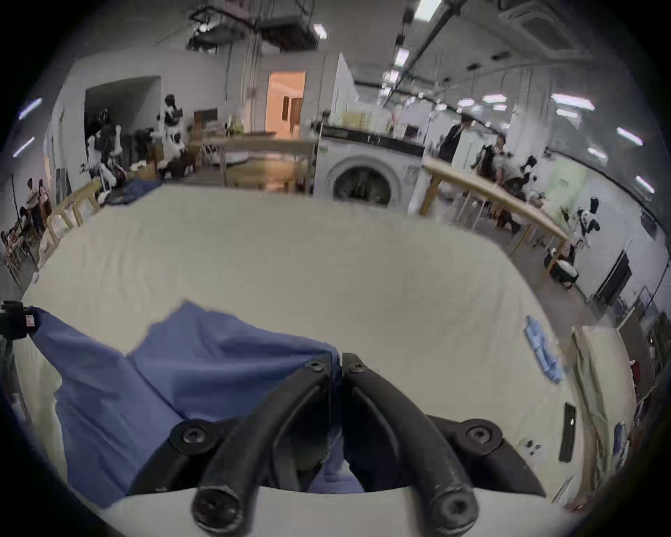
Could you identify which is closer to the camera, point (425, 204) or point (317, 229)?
point (317, 229)

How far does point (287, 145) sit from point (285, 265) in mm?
1047

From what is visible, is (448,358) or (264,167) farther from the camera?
(264,167)

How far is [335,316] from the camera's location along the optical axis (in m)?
0.326

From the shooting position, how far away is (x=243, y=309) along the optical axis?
30.6cm

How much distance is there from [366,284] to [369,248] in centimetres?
13.5

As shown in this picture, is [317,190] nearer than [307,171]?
Yes

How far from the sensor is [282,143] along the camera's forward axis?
105.9 centimetres

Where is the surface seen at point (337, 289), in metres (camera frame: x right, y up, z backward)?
(0.004, -0.039, -0.374)

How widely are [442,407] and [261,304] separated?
0.335 m

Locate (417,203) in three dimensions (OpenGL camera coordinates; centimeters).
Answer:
(50.3, 40.3, -111.3)

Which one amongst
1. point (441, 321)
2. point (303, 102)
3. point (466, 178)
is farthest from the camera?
point (303, 102)

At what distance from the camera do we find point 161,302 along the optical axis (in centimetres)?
27.4

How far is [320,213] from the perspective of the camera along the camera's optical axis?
616 mm

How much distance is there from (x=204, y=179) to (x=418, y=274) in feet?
10.807

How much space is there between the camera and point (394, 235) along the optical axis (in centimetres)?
57.7

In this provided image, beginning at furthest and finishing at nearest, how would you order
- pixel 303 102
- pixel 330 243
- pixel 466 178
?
1. pixel 303 102
2. pixel 466 178
3. pixel 330 243

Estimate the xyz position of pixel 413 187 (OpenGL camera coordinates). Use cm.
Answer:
(45.2, 47.1, -102.9)

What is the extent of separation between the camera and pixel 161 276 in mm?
317

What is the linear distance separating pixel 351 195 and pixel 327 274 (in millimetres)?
896

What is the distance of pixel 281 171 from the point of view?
1424 mm

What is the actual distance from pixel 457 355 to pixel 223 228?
24.39 inches

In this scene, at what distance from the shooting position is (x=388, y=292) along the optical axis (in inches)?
15.25
